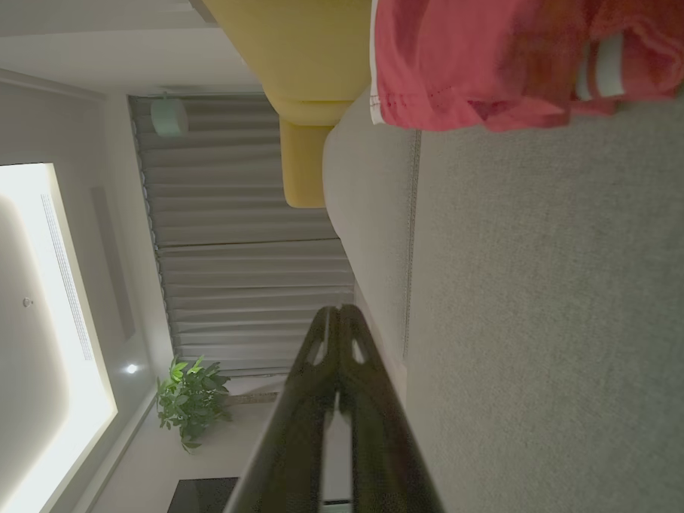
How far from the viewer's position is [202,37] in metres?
1.71

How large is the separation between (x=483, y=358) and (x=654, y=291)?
0.12 metres

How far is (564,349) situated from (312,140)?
107.41 inches

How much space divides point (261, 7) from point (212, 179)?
329.4 centimetres

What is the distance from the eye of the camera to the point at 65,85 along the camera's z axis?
274.5 centimetres

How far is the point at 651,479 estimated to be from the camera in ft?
0.39

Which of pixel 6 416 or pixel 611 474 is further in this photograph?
pixel 6 416

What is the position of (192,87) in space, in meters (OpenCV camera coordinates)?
(-1.209, -1.366, 3.076)

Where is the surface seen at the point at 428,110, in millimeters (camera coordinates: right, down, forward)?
(41, -70, 184)

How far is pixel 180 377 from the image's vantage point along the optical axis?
3.45 metres

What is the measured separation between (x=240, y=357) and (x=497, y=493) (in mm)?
4207

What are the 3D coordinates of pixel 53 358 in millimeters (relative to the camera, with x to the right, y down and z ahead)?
(-2158, 761, 2632)

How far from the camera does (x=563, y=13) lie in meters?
0.10

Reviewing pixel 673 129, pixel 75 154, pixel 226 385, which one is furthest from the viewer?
pixel 226 385

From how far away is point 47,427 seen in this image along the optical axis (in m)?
2.52

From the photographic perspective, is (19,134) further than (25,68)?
Yes

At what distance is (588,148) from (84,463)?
3.88 meters

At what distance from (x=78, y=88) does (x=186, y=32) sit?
6.331 feet

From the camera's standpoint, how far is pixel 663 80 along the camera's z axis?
0.363 ft

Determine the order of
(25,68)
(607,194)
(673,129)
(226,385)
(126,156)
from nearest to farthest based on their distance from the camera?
(673,129) → (607,194) → (25,68) → (126,156) → (226,385)

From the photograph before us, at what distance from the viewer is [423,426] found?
1.125ft

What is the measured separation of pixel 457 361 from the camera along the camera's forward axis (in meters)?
0.27
